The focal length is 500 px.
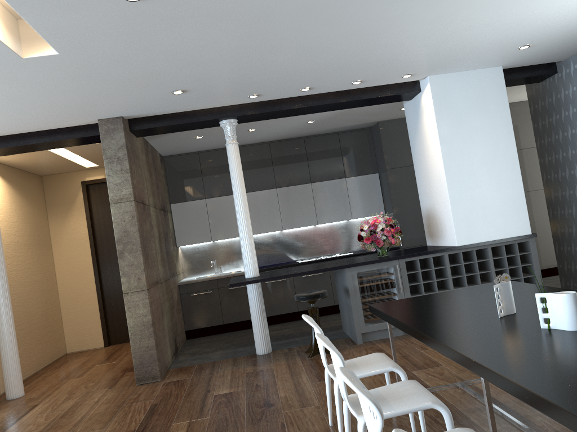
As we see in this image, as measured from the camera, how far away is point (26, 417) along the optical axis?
16.3ft

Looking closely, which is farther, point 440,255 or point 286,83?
point 440,255

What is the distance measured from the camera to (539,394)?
167cm

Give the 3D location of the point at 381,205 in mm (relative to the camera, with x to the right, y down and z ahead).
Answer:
(1599, -179, 8569)

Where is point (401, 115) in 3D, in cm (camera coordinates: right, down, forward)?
(181, -162, 802)

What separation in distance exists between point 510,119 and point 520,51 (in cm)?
82

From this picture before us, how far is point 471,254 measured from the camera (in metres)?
6.03

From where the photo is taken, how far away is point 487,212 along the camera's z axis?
594 centimetres

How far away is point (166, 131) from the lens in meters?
6.25

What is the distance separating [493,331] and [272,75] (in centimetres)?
341

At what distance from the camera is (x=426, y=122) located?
624 cm

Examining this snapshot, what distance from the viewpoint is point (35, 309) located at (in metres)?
7.36

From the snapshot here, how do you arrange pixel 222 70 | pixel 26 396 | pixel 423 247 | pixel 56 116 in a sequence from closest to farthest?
1. pixel 222 70
2. pixel 56 116
3. pixel 26 396
4. pixel 423 247

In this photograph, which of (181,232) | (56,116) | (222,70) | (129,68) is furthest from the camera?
(181,232)

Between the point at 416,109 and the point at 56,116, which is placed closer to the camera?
the point at 56,116

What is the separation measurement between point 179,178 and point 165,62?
13.7 ft

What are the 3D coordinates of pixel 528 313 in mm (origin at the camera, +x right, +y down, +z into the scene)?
(1370, 555, 2855)

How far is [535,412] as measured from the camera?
127 inches

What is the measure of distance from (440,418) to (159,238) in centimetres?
453

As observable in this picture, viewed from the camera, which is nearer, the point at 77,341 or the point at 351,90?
the point at 351,90

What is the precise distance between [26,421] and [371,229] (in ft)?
13.8

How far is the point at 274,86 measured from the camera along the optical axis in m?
5.43

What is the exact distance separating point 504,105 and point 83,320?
712 cm
